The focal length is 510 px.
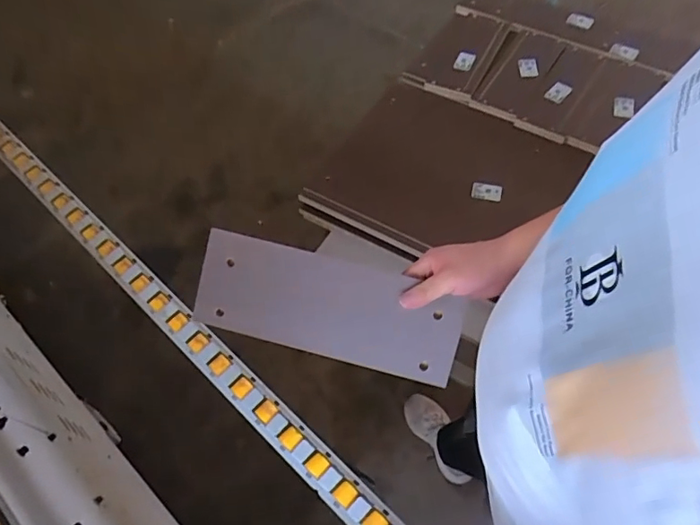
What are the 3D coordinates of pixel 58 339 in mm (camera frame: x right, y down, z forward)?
(-1085, 291, 1845)

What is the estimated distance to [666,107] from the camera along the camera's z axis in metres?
0.29

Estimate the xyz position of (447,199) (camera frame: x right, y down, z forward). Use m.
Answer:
(0.209, -0.132, 1.110)

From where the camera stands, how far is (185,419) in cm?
141.4

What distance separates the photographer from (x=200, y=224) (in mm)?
1789

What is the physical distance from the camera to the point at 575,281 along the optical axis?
0.32 metres

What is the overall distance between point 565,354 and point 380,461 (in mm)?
1250

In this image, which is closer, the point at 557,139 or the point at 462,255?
the point at 462,255

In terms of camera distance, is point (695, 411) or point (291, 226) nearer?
point (695, 411)

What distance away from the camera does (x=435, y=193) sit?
43.19 inches

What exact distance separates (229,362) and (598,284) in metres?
0.53

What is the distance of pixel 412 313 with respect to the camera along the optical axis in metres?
0.61

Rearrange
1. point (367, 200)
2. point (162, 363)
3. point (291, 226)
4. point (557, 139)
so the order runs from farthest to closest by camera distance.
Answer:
point (291, 226)
point (162, 363)
point (557, 139)
point (367, 200)

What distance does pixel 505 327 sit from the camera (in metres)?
0.41

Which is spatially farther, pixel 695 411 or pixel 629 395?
pixel 629 395

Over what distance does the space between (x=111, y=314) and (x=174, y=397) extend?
517mm

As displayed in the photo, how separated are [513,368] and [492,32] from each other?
1.27 meters

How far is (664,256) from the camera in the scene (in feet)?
0.85

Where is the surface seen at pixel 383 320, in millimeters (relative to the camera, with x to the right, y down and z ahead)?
(40, 72, 621)

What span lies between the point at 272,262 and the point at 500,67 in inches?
37.94

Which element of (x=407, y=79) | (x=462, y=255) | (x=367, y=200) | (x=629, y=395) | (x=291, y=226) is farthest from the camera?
(x=291, y=226)

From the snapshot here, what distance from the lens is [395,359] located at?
61.3cm

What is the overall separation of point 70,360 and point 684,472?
1.96m
